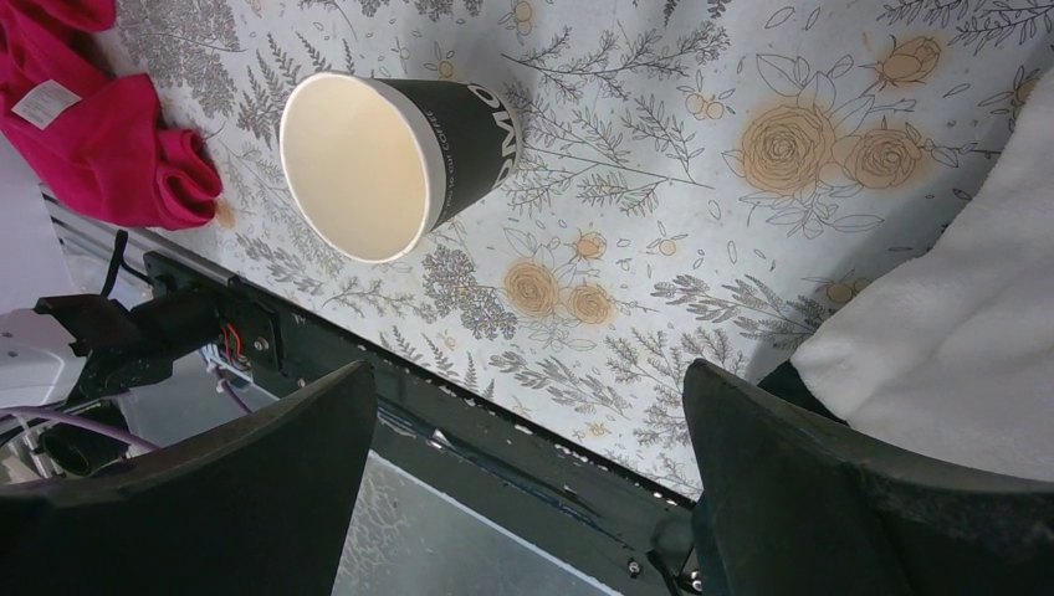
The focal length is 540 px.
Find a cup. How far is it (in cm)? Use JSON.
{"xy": [393, 162], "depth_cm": 27.3}
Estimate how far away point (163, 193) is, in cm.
45.6
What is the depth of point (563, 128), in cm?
30.4
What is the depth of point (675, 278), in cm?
30.8
